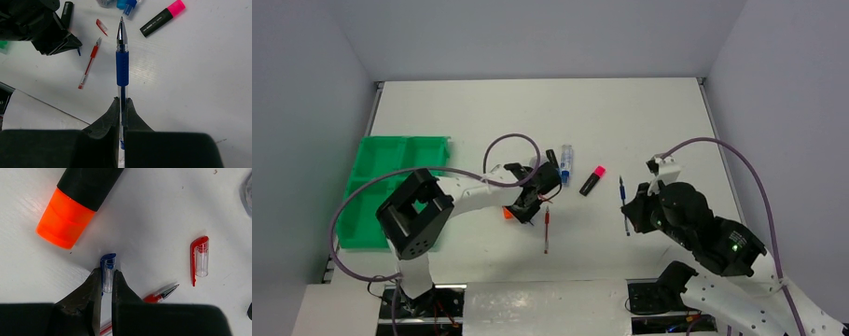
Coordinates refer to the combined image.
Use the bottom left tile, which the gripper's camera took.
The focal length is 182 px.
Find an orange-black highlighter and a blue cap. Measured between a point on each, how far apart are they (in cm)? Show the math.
Orange-black highlighter: pixel (92, 173), depth ≈ 9.7 cm
Blue cap: pixel (107, 266), depth ≈ 14.1 cm
Offset across the image ≈ 5.3 cm
Depth offset = 14.1 - 9.7 = 4.4 cm
Distance = √(offset across the image² + depth offset²) = √(5.3² + 4.4²) = 6.9 cm
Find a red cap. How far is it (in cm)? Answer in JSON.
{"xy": [199, 259], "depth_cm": 15.0}
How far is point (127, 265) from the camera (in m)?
0.150
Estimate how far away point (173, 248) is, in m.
0.146
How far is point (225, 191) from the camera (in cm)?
12.6
